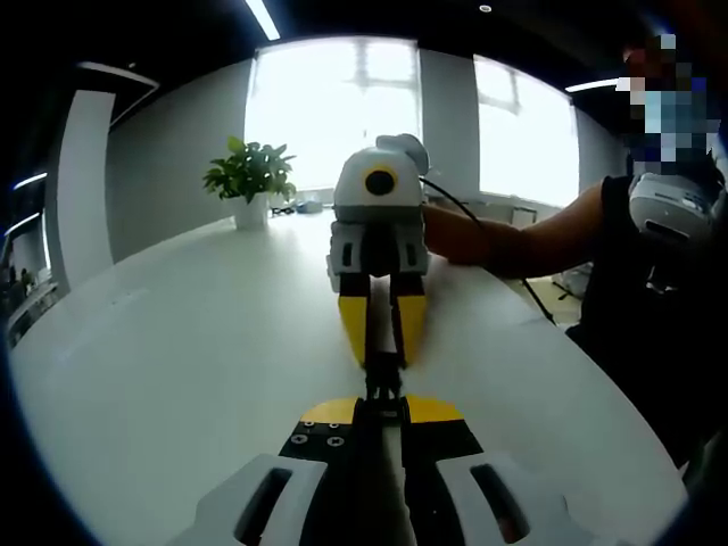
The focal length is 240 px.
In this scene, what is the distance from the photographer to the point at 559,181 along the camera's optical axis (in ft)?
6.570

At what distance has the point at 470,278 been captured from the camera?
0.310 metres

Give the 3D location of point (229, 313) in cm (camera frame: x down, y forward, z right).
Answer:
(2.9, 21.9, -15.3)

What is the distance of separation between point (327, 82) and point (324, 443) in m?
2.551

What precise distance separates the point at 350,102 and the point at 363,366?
237.1 centimetres

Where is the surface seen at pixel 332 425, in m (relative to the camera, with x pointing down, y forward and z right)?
(0.053, 0.079, -0.016)

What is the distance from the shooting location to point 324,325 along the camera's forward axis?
0.204 m

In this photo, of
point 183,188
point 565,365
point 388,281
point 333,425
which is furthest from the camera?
point 183,188

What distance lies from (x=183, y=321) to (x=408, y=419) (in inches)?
9.71

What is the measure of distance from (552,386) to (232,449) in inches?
7.79

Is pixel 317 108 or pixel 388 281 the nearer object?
pixel 388 281

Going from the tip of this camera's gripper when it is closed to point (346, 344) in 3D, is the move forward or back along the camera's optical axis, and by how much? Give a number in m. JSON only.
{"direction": "forward", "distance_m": 0.056}

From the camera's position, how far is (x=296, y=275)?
0.322 m

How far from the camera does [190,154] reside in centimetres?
156.5

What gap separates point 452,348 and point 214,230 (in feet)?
3.458

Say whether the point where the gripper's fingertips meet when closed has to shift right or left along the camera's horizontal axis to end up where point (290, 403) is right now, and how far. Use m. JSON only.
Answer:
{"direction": "left", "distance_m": 0.047}

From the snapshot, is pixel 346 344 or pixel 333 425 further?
pixel 346 344

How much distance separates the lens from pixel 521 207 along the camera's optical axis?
2.079 m

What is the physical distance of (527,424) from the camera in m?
0.099

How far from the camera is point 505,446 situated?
8.9 cm

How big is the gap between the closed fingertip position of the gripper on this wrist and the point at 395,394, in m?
0.020

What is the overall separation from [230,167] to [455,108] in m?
2.081

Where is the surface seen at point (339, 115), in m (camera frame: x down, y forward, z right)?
(-1.561, 1.789, -0.324)

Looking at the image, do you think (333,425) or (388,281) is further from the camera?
(388,281)

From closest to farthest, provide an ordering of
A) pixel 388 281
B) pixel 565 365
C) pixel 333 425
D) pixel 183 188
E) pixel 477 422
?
1. pixel 333 425
2. pixel 477 422
3. pixel 565 365
4. pixel 388 281
5. pixel 183 188

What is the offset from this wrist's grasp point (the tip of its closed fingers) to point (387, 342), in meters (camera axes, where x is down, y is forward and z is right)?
(-0.007, 0.057, 0.012)

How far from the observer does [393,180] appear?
16.3 centimetres
